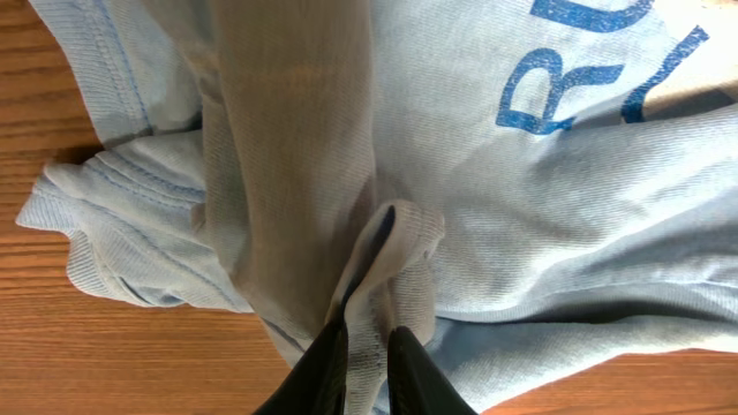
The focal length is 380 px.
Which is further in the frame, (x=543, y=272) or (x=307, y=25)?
(x=543, y=272)

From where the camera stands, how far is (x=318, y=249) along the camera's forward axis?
10.0 cm

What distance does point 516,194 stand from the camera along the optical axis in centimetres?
13.7

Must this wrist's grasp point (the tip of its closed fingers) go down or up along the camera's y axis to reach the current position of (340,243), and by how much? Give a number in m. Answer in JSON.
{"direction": "up", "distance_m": 0.024}

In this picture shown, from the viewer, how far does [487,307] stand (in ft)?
0.493

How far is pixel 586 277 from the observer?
154mm

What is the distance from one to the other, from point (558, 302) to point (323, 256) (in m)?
0.115

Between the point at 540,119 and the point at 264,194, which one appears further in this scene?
the point at 540,119

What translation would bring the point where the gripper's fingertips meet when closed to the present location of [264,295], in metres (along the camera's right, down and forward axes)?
(-0.029, -0.009, 0.011)

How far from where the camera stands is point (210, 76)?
0.357ft

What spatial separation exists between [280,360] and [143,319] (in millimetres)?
77

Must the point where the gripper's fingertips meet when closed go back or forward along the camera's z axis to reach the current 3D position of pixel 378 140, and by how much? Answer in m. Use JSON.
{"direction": "forward", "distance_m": 0.035}

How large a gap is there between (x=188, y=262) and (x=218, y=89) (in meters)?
0.070

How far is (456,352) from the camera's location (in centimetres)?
15.9

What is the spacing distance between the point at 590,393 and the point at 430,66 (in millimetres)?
238

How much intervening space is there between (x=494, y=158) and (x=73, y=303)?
216 millimetres

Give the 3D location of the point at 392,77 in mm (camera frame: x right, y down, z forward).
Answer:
(7, -42, 119)

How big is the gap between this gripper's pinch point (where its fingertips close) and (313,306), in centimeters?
1.8

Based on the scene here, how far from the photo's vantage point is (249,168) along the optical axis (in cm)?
9.9

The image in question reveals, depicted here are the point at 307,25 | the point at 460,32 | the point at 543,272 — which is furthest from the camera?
the point at 543,272

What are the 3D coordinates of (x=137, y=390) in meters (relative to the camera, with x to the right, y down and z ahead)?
(-0.151, 0.118, 0.240)

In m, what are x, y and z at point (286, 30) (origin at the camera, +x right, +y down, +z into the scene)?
(-0.020, -0.042, 0.088)

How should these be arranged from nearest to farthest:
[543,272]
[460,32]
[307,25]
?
[307,25] → [460,32] → [543,272]

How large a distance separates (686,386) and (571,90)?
0.229 m

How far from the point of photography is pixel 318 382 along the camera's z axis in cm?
6.4

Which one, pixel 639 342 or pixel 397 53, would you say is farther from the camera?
pixel 639 342

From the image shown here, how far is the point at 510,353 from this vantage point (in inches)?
6.03
